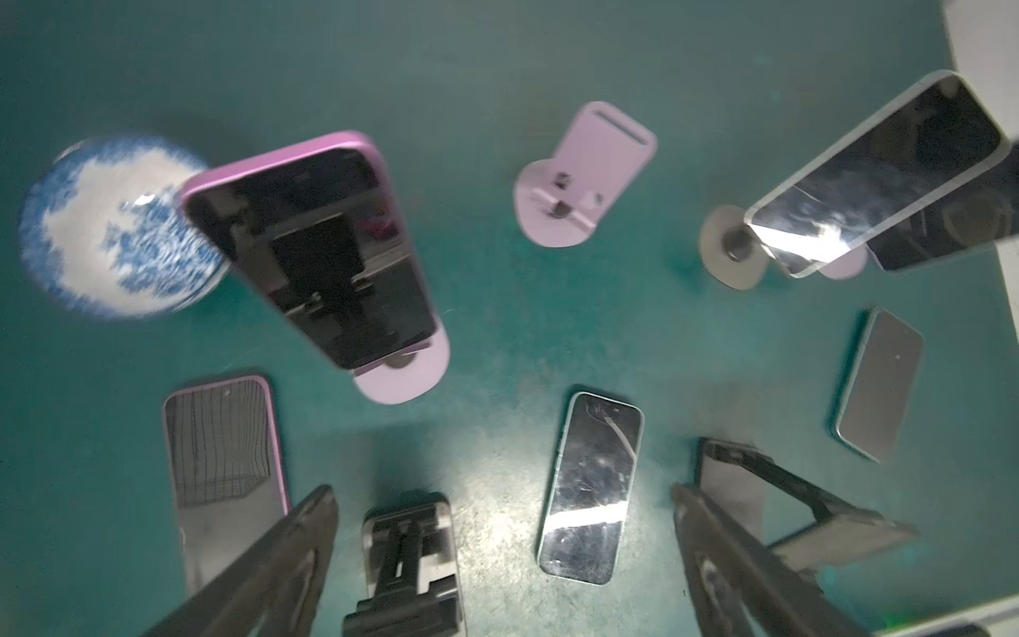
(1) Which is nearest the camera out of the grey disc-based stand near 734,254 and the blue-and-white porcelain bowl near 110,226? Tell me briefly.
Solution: Should be the blue-and-white porcelain bowl.
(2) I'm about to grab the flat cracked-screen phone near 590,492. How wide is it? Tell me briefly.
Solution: Looks like 7.4 centimetres.
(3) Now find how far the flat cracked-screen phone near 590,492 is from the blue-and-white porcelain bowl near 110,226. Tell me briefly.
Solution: Around 42.1 centimetres, point to point.
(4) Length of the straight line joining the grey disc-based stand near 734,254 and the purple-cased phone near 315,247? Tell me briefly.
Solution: Around 38.9 centimetres.
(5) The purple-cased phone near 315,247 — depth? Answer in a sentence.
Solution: It's 15.6 centimetres away.
